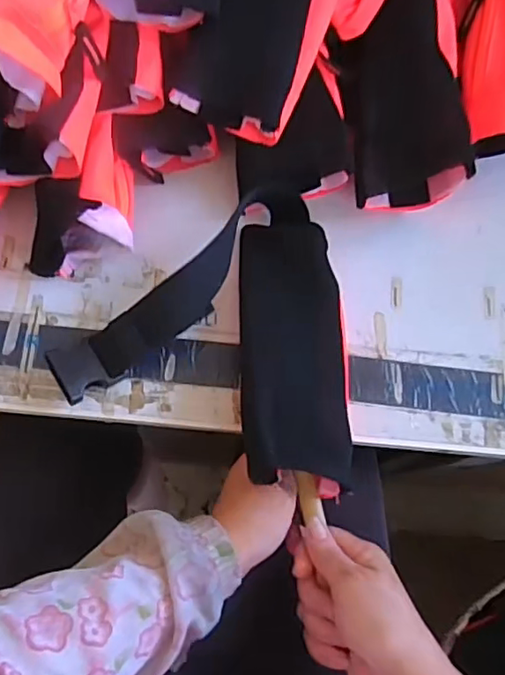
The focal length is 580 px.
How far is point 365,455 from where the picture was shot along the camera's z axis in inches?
22.02

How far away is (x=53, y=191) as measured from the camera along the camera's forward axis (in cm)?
45.4

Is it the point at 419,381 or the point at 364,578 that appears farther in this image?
the point at 419,381

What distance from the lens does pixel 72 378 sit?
1.438 feet

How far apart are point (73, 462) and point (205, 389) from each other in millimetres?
224

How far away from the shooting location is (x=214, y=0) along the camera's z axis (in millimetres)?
462

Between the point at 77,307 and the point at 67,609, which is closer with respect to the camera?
the point at 67,609

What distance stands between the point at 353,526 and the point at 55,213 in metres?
0.381

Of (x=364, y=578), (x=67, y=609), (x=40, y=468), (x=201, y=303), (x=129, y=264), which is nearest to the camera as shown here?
(x=67, y=609)

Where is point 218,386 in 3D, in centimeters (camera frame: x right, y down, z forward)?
(-3.0, 4.1, 48.0)

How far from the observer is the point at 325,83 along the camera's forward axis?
1.664ft

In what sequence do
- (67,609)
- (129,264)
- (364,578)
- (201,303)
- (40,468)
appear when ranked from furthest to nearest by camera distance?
(40,468)
(129,264)
(201,303)
(364,578)
(67,609)

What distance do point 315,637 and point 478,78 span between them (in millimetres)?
475

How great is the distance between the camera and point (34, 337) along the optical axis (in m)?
0.473

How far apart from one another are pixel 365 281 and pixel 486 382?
0.426ft

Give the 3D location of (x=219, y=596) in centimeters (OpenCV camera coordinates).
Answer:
(-2.3, 17.4, 39.1)

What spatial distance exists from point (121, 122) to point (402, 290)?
28.5cm

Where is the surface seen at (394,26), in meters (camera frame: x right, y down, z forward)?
(0.119, -0.267, 0.519)

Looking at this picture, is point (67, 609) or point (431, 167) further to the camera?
point (431, 167)

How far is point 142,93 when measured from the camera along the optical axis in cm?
46.8

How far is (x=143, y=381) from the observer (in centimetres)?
47.4

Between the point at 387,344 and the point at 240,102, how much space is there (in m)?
0.239

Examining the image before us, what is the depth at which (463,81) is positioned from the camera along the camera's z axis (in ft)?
1.781
